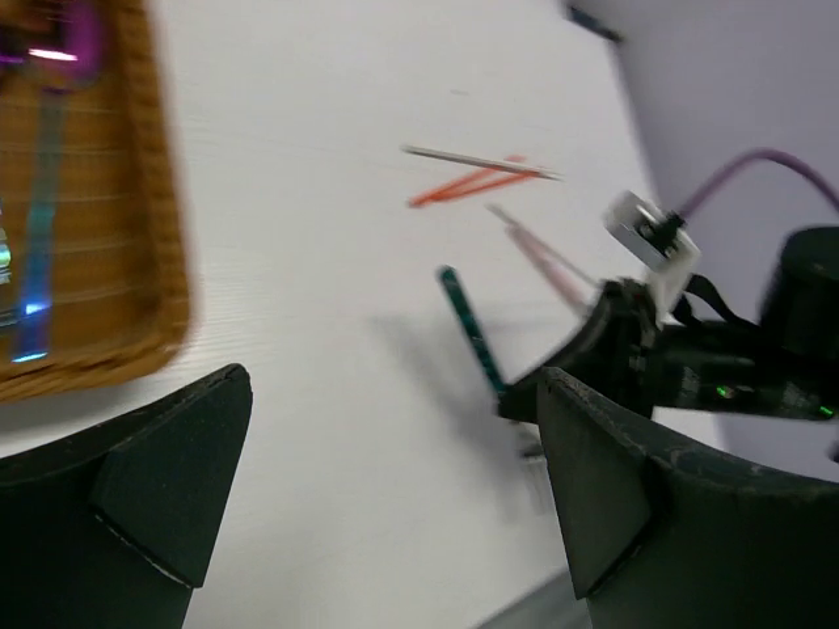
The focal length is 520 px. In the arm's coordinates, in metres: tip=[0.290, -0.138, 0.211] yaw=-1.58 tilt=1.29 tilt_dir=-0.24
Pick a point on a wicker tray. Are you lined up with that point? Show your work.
Wicker tray: pixel (121, 291)
Going straight down, the gripper lands at: (193, 435)
Gap right in the image ≈ -0.053 m
Gap up in the image ≈ 0.075 m
Image right, in the arm's axes = (cos(yaw), sin(yaw)) = (cos(-1.58), sin(-1.58)) = (-0.009, -1.000)
Image up, in the arm's axes = (-sin(yaw), cos(yaw)) = (1.000, -0.009)
Move = gap right · image right + gap up · image up = -0.053 · (-0.009, -1.000) + 0.075 · (1.000, -0.009) = (0.075, 0.052) m
Target = tip + move = (0.290, -0.138) + (0.075, 0.052) = (0.365, -0.086) m
Length of the move = √(0.075² + 0.052²) = 0.091 m
Lined up (within 0.02 m)? 0.091 ≥ 0.02, so no
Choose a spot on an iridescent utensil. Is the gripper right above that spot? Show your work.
Iridescent utensil: pixel (62, 66)
Going straight down, the gripper lands at: (193, 435)
Gap right in the image ≈ -0.105 m
Gap up in the image ≈ 0.190 m
Image right, in the arm's axes = (cos(yaw), sin(yaw)) = (cos(-1.58), sin(-1.58)) = (-0.009, -1.000)
Image up, in the arm's axes = (-sin(yaw), cos(yaw)) = (1.000, -0.009)
Move = gap right · image right + gap up · image up = -0.105 · (-0.009, -1.000) + 0.190 · (1.000, -0.009) = (0.191, 0.103) m
Target = tip + move = (0.290, -0.138) + (0.191, 0.103) = (0.481, -0.035) m
Length of the move = √(0.191² + 0.103²) = 0.217 m
Lined up (within 0.02 m)? 0.217 ≥ 0.02, so no
